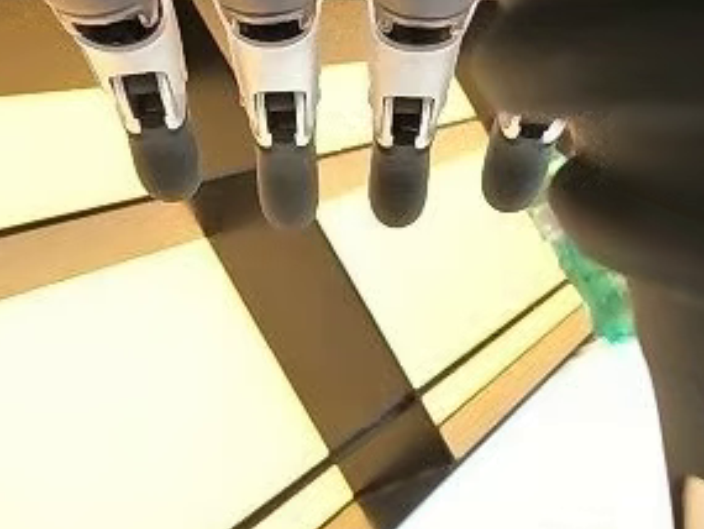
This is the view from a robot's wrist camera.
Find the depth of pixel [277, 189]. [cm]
approx. 18.5 centimeters
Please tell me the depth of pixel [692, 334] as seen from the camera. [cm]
approx. 6.3 centimeters
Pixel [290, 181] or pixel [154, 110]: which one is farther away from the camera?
pixel [290, 181]
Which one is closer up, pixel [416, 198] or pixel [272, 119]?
pixel [272, 119]
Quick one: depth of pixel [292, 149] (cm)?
approx. 18.0 centimeters
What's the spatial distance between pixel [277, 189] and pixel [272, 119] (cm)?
approx. 1.6 centimeters
